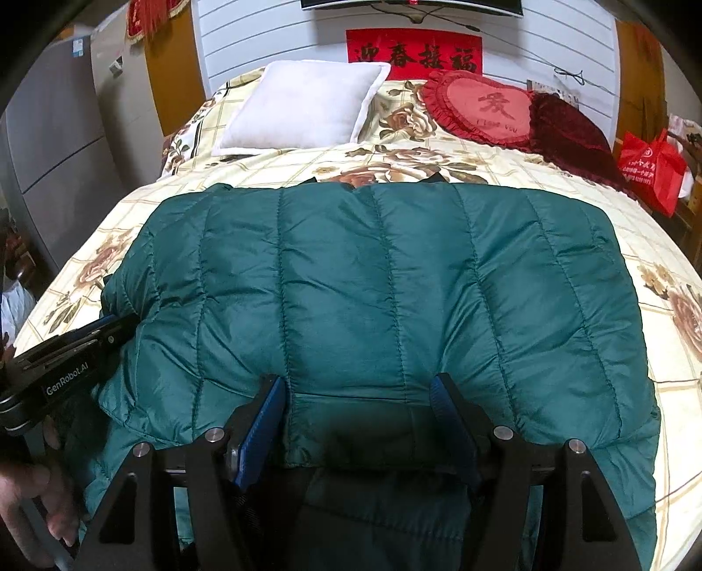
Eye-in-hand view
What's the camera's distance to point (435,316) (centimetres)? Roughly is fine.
12
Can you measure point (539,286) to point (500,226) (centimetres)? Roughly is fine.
4
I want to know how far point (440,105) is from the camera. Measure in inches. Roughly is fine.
26
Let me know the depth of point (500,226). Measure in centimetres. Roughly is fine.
13
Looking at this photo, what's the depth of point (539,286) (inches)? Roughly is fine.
5
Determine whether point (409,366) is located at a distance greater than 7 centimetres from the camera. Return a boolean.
True
